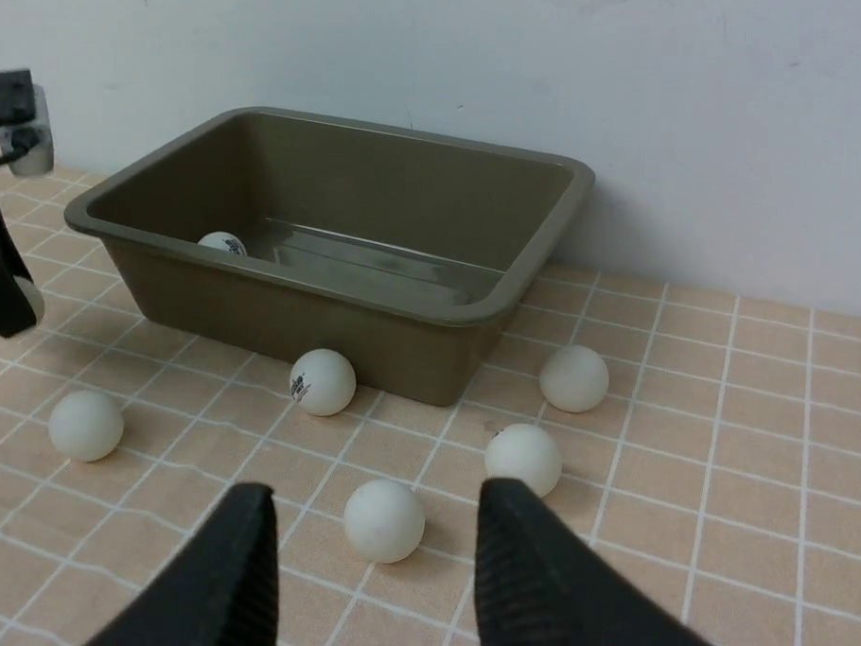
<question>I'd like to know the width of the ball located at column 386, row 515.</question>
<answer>Around 40 millimeters</answer>
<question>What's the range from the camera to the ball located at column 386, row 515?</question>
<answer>Around 414 millimeters</answer>
